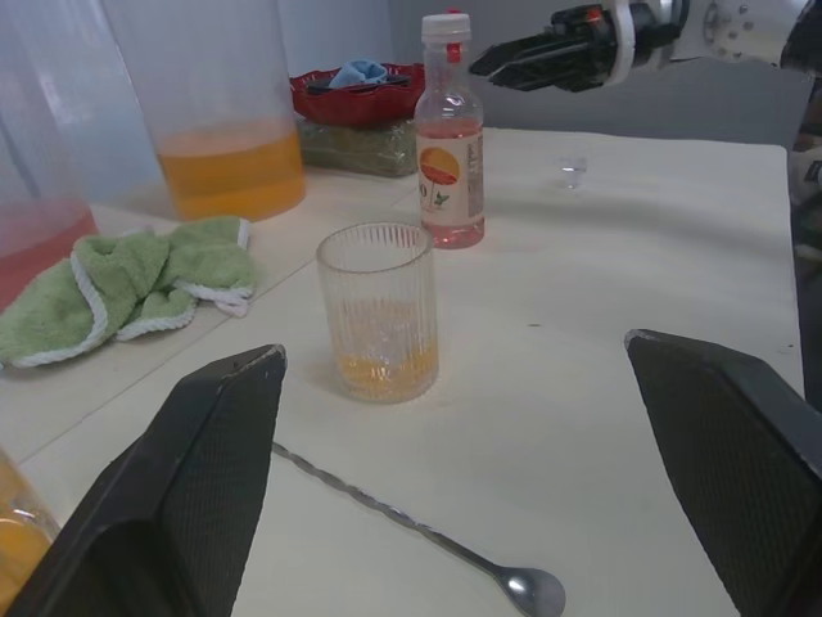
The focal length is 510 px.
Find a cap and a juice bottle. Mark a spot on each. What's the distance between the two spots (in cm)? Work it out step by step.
Cap: at (441, 28), depth: about 39.7 cm
Juice bottle: at (450, 109), depth: about 41.9 cm
Difference in the image plane: about 5.7 cm
Depth difference = 41.9 - 39.7 = 2.2 cm
Distance = sqrt(difference in the image plane^2 + depth difference^2) = sqrt(5.7^2 + 2.2^2) = 6.1 cm
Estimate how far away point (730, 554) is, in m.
0.070
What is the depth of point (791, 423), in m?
0.062
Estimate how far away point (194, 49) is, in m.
0.462
